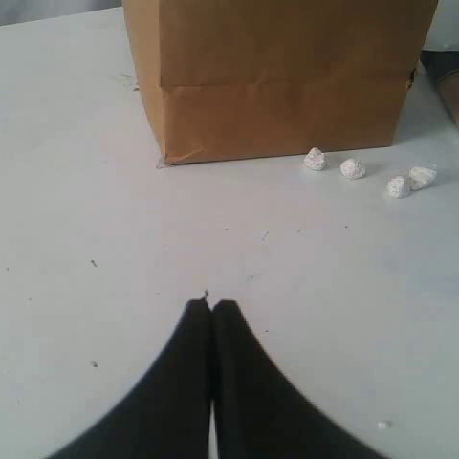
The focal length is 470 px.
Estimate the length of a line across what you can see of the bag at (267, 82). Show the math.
True size: about 23.1 cm
Edge pixels: (139, 82), (407, 82)
Size in pixels = 407 - 139 = 268 px
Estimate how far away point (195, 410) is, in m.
0.07
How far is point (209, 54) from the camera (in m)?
0.34
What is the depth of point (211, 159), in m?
0.41
